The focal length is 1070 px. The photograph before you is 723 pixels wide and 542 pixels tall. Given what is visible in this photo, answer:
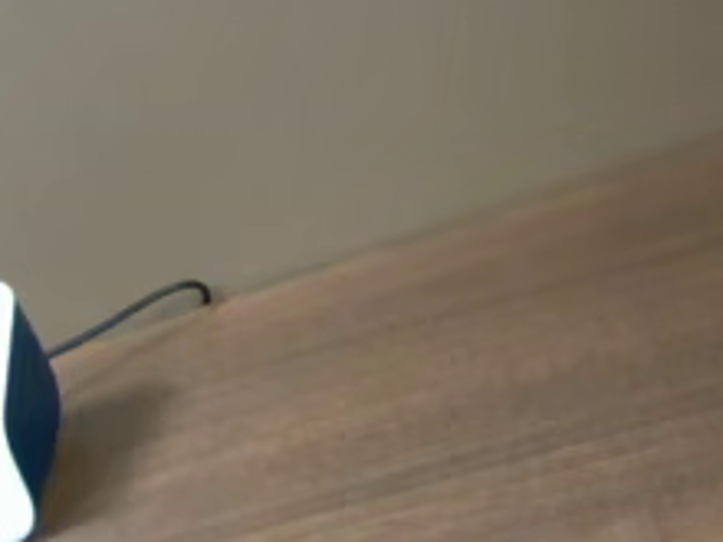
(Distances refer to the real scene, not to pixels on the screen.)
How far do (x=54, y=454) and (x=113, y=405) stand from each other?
43 millimetres

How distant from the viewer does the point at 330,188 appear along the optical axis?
0.622 m

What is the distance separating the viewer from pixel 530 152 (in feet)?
2.024

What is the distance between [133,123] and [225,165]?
0.057 m

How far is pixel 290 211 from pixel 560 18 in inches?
7.36

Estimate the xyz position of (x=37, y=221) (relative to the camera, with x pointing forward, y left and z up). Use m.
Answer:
(0.623, 0.191, 0.029)

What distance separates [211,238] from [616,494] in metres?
0.325

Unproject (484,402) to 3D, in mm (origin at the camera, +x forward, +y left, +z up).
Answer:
(458, -52, -56)

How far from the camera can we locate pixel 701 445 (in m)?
0.388

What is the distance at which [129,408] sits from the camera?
1.848ft

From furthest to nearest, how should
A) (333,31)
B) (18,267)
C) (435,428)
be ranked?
(18,267)
(333,31)
(435,428)

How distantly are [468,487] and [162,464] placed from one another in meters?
0.162

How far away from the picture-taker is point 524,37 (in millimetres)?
587

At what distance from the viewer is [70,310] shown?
0.651 metres

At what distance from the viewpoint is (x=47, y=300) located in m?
0.646

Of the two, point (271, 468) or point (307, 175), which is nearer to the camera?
point (271, 468)

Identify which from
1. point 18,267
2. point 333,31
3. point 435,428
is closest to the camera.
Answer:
point 435,428

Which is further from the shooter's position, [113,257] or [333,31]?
[113,257]

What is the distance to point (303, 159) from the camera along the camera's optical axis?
2.012 feet

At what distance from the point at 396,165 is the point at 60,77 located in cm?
19.4

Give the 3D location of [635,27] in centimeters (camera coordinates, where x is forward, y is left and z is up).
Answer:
(58.7, -15.0, 13.3)

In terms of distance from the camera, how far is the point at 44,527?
0.486m
